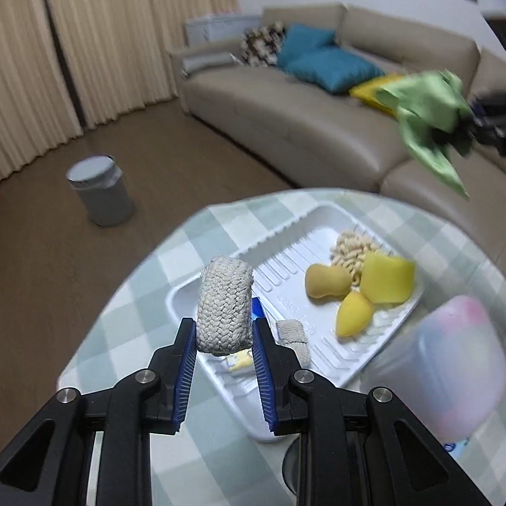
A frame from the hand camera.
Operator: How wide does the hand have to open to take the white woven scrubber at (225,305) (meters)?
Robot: 0.025 meters
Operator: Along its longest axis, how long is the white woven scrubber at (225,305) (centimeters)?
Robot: 4.8 centimeters
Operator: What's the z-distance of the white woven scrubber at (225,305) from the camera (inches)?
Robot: 4.5 inches
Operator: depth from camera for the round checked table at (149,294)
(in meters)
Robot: 0.334 meters
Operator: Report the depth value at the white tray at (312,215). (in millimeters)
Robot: 353 millimeters
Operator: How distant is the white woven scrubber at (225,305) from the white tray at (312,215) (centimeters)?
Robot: 28.2 centimeters
